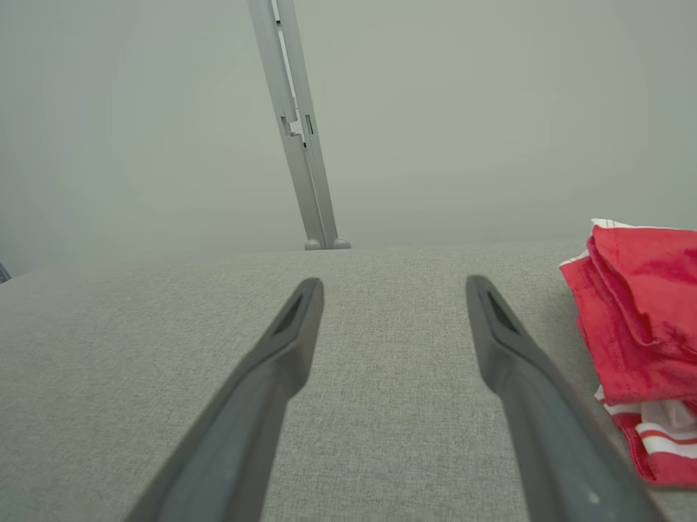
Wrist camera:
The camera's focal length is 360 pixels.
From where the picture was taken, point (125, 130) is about 804 millimetres away.
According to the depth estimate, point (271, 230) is 843 millimetres from the camera.
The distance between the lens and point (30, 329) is 417 millimetres.
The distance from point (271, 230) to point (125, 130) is 373 millimetres.
